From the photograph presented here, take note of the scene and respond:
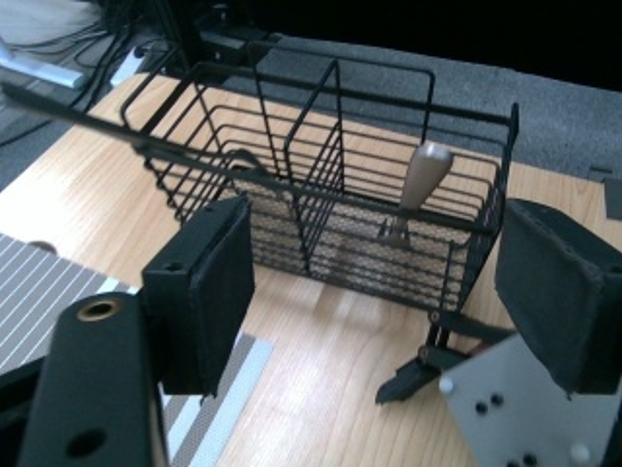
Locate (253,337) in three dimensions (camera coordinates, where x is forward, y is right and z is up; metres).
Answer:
(0.306, -0.040, -0.074)

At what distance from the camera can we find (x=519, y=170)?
1.203 ft

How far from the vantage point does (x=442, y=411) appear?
0.26 m

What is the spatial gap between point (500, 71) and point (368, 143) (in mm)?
1294

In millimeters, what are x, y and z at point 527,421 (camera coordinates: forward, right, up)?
(143, 77, -67)

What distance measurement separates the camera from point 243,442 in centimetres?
26.9

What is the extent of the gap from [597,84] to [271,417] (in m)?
1.30

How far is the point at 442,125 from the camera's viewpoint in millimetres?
1319

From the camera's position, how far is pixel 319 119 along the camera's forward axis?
424 mm

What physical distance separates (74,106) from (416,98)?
118.2 cm

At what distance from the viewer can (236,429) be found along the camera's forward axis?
0.27m

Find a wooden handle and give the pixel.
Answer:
[420,178]

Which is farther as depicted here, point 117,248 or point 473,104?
point 473,104

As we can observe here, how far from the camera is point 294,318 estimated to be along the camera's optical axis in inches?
12.25

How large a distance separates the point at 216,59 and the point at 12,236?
1364 millimetres

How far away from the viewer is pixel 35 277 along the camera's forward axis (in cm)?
35.8

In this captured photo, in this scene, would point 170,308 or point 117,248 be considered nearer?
point 170,308

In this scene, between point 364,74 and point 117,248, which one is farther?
point 364,74
